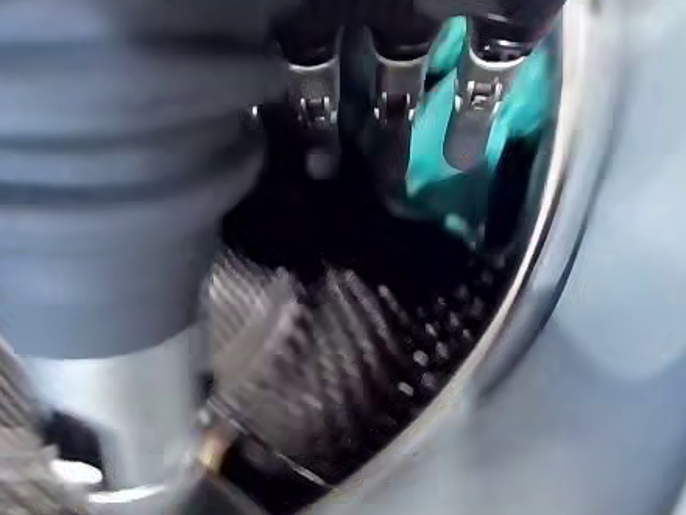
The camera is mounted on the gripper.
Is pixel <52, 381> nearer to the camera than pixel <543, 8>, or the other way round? pixel <52, 381>
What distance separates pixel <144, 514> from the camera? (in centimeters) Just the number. 6.0
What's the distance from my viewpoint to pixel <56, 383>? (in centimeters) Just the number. 4.6
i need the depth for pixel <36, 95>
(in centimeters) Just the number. 3.3
